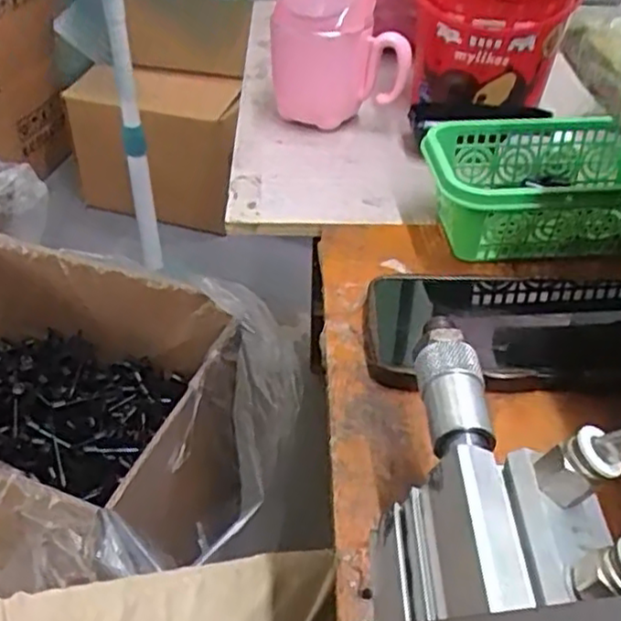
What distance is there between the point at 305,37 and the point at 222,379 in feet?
1.178

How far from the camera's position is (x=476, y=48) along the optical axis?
510 mm

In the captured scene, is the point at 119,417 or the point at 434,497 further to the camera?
the point at 119,417

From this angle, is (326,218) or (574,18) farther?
(326,218)

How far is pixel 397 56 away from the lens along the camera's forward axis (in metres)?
0.537

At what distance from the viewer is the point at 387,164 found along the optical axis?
525mm

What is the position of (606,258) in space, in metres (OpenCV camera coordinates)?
(0.181, -0.032, 0.425)

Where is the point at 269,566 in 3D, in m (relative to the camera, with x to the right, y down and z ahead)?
(-0.027, 0.169, 0.459)

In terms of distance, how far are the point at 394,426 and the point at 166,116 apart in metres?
1.474

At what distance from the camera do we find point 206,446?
2.356 feet

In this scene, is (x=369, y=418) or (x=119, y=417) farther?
(x=119, y=417)

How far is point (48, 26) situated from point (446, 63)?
1476mm

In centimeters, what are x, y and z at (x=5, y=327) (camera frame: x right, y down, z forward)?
(-42.8, 2.4, 96.4)

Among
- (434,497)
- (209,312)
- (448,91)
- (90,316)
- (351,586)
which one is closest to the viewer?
(434,497)

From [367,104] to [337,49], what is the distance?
0.200ft

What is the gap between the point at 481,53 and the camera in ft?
1.688

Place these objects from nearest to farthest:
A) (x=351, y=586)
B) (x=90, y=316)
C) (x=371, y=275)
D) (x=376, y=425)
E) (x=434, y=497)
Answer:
(x=434, y=497), (x=351, y=586), (x=376, y=425), (x=371, y=275), (x=90, y=316)

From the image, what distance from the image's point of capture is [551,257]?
42.6 centimetres

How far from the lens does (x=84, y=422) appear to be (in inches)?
33.05

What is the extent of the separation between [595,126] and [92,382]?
2.151 ft

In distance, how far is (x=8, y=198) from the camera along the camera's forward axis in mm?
1005

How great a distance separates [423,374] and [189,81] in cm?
144.9

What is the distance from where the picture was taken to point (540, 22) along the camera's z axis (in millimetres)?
484
